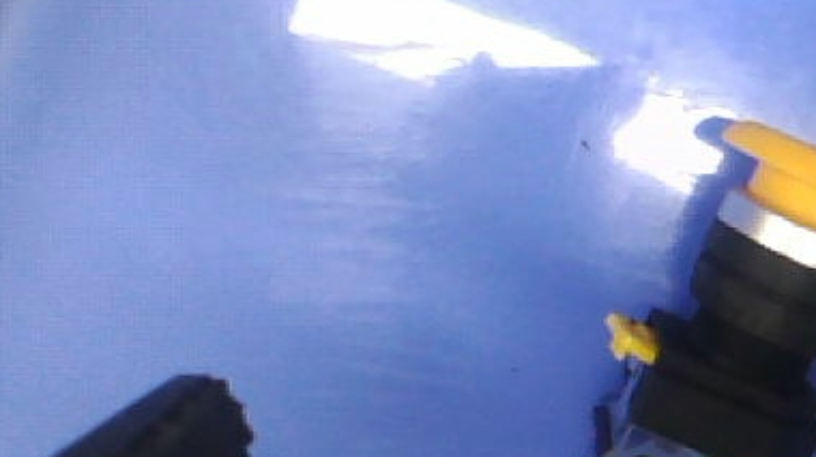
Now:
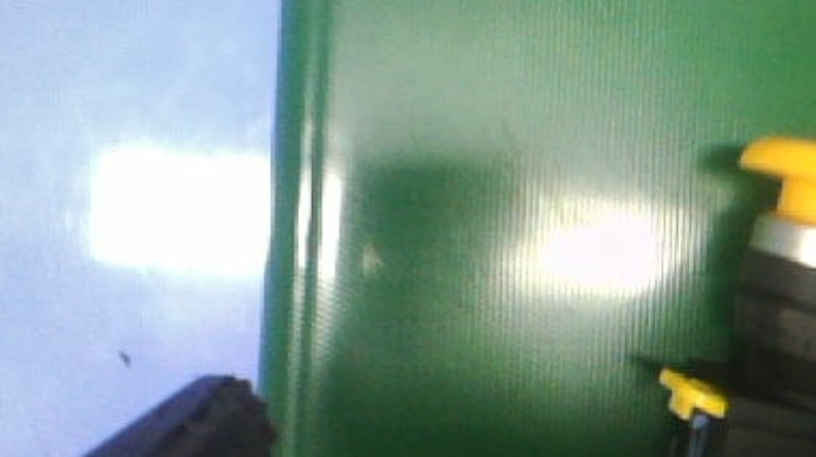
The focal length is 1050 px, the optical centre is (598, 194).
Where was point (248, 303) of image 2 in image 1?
out of view
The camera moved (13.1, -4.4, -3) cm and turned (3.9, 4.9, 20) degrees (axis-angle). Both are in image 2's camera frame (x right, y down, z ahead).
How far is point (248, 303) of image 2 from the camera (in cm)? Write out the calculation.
In image 1: out of view, so can't triangulate
Depth ≈ 23.9 cm
